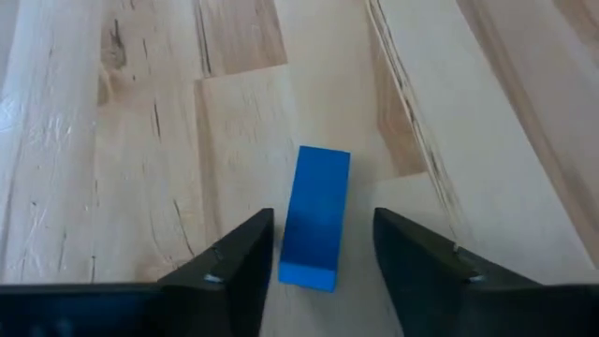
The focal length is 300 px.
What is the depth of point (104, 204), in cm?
11.8
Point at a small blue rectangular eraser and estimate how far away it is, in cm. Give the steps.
Location: (314, 217)
Endpoints: (305, 286), (325, 149)
Size in the image = sqrt((325 - 305)^2 + (286 - 149)^2) = 138 px
True size: about 4.4 cm
Distance from the camera = focal length * true size / size in the image = 300 * 4.4 / 138 = 9.6 cm
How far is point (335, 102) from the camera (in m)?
0.128
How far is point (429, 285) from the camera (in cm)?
7.1
